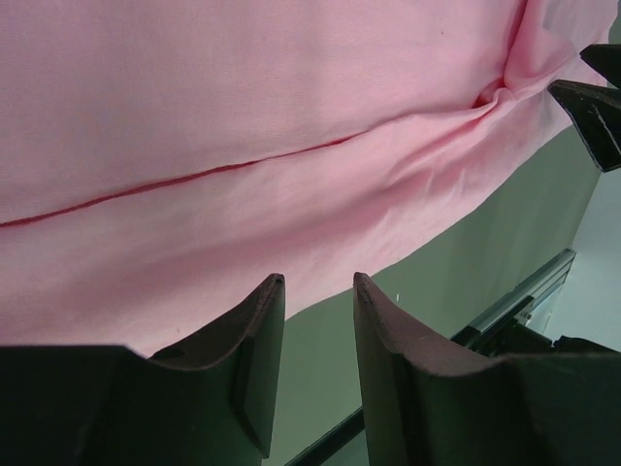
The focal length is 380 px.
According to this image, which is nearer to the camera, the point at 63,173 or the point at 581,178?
the point at 63,173

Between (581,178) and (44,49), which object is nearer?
(44,49)

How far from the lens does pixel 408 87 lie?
0.216 meters

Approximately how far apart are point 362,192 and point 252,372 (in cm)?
16.3

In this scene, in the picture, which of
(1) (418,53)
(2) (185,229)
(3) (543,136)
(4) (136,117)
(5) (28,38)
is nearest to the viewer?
(5) (28,38)

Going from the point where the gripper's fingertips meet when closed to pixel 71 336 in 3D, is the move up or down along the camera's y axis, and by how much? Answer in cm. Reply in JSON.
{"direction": "down", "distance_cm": 2.1}

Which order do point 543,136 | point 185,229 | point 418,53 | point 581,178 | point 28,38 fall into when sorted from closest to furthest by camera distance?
point 28,38 < point 185,229 < point 418,53 < point 543,136 < point 581,178

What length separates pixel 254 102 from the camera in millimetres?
157

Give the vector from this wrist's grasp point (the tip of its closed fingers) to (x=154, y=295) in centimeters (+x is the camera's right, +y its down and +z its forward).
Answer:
(-7.0, 0.7, 1.2)

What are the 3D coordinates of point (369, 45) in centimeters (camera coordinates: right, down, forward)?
(2.6, -9.2, 18.5)

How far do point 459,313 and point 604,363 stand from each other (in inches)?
17.34

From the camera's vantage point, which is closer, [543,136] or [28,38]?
[28,38]

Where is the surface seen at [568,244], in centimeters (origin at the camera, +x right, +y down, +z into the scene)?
(46.5, 1.9, 69.1)

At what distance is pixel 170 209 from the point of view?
0.152 meters

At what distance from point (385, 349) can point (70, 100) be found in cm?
11.7

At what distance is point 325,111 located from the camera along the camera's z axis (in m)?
0.183

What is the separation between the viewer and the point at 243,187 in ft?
0.556

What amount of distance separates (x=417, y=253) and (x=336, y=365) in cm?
11.1

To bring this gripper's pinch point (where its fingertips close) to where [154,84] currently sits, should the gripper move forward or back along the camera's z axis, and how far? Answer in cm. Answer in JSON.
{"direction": "back", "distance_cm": 2.0}

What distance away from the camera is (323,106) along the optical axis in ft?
0.596

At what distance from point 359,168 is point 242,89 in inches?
3.36

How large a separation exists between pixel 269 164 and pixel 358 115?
59 millimetres

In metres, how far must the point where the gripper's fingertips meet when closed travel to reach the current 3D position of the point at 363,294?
0.036

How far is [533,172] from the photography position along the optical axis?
0.417 m

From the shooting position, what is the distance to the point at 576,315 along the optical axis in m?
0.795

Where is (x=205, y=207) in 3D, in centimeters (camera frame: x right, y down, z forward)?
(-4.7, -1.1, 16.1)

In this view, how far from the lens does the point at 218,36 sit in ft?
0.449
